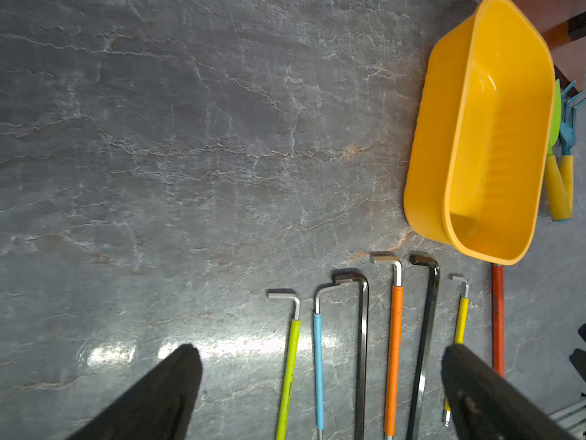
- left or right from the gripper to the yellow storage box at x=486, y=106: right
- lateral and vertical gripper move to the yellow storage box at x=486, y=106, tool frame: right 22.9 centimetres, up 5.3 centimetres
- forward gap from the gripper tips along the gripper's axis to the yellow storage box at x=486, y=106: 30.5 centimetres
